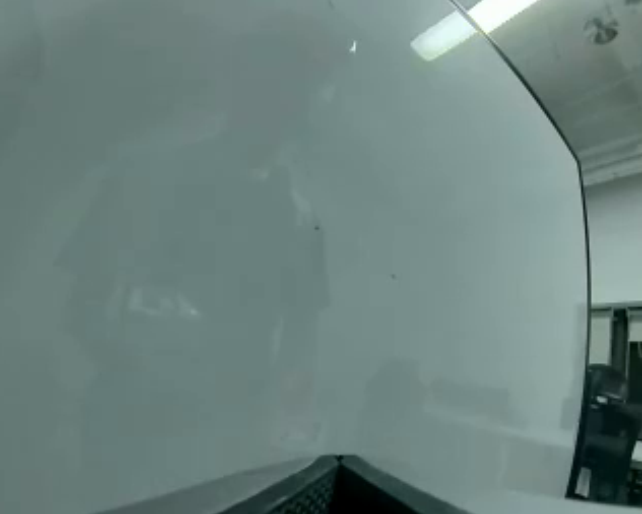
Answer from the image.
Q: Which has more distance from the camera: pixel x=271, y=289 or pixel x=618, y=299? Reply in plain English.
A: Comparing pixel x=271, y=289 and pixel x=618, y=299, the more distant object is pixel x=618, y=299.
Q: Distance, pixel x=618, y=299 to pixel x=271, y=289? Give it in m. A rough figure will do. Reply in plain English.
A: Going straight from pixel x=618, y=299 to pixel x=271, y=289 covers 3.14 meters.
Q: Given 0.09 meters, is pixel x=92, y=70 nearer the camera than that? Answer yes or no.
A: No
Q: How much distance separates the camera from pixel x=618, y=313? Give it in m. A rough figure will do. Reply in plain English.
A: The range from the camera to pixel x=618, y=313 is 1.80 meters.
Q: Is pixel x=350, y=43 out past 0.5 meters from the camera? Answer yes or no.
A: No
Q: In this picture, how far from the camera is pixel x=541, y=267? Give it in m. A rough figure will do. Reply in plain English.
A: The distance between the lens and pixel x=541, y=267 is 0.39 meters.
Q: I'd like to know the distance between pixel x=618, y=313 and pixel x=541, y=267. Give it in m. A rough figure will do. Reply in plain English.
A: distance from pixel x=618, y=313 to pixel x=541, y=267 is roughly 2.51 meters
